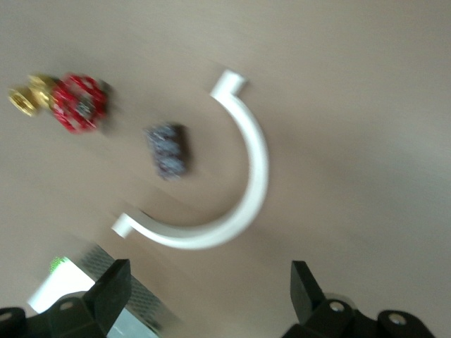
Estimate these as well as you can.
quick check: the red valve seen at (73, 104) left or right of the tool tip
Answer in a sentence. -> Horizontally, the red valve seen at (73, 104) is offset from the gripper to the left.
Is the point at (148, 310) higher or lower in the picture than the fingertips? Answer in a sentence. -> The point at (148, 310) is lower in the picture.
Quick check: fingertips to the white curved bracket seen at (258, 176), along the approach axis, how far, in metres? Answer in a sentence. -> The gripper's remaining advance to be level with the white curved bracket seen at (258, 176) is 0.087 metres.
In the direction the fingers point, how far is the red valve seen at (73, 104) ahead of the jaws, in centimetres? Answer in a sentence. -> Depth-wise, along the approach, the red valve seen at (73, 104) lies in front of the fingers by 7.4 centimetres.
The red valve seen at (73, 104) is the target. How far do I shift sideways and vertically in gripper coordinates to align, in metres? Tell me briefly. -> Shift 0.120 metres left and 0.113 metres up.
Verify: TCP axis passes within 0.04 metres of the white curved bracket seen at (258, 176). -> No.
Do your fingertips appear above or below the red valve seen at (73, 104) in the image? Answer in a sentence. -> The fingertips appear below the red valve seen at (73, 104) in the image.
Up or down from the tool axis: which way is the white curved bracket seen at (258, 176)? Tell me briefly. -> Move up.
